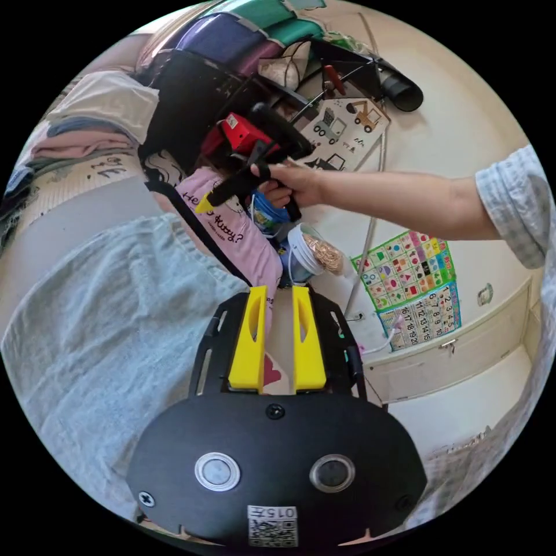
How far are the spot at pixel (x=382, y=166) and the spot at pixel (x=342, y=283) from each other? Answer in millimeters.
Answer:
965 mm
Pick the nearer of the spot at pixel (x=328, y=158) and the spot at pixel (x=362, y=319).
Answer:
the spot at pixel (x=328, y=158)
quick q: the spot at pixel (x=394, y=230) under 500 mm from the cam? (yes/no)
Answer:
no
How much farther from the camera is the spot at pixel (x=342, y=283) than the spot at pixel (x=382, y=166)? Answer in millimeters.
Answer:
516 mm
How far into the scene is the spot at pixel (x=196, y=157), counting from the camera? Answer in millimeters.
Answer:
804 mm
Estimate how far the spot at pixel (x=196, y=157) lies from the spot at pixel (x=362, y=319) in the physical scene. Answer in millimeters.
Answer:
1891 mm
